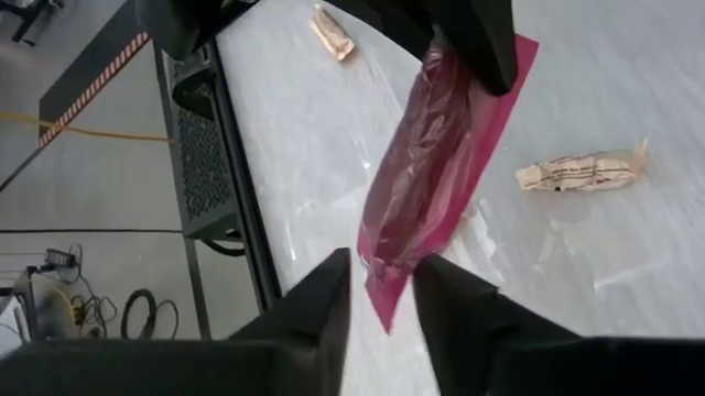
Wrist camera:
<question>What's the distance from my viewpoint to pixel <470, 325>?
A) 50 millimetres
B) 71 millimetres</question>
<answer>B</answer>
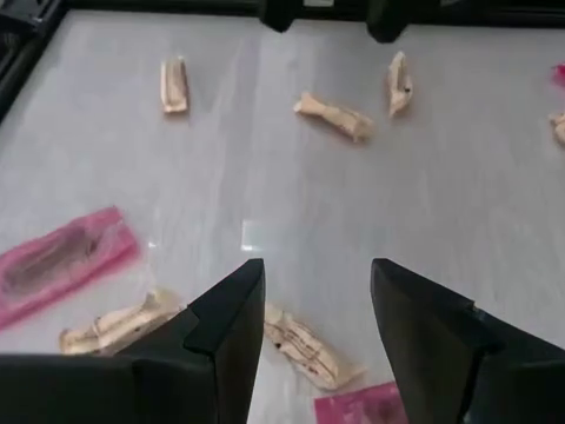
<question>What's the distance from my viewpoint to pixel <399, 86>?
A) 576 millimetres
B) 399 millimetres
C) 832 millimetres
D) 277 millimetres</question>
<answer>B</answer>
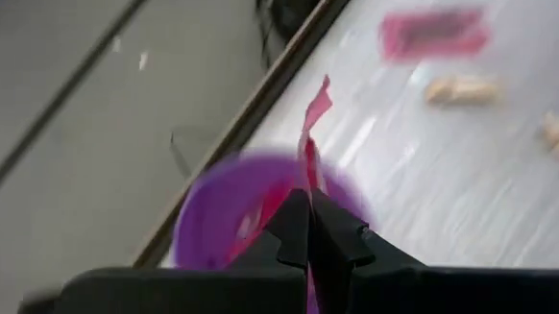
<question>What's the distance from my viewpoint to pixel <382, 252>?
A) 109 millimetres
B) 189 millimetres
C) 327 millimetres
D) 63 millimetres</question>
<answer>D</answer>
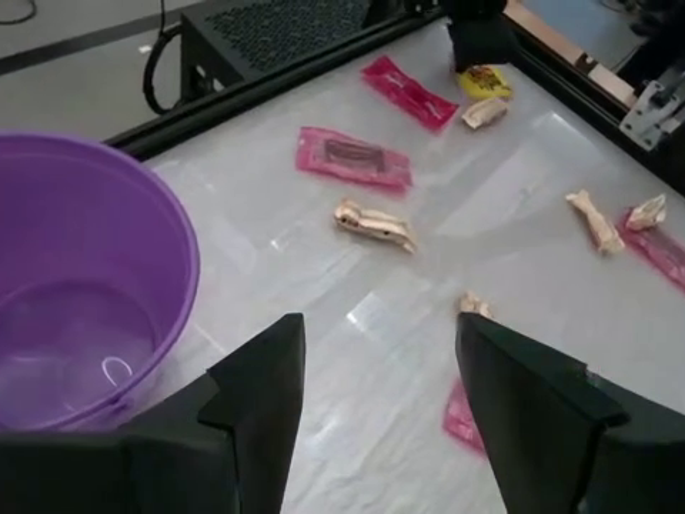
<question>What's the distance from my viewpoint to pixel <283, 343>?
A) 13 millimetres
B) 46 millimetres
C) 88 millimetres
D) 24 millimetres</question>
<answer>C</answer>
